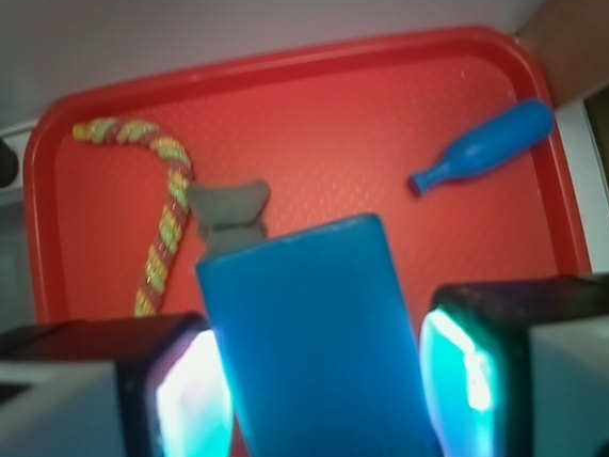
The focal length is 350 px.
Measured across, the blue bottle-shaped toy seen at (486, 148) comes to 3 cm.
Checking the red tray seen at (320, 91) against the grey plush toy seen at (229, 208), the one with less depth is the grey plush toy.
